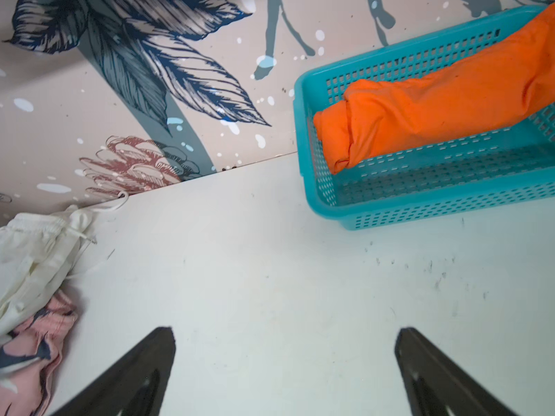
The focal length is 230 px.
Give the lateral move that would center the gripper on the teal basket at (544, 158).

0.355 m right

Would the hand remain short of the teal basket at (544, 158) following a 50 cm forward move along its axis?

No

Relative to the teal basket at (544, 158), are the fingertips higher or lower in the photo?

Lower

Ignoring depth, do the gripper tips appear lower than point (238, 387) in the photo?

No

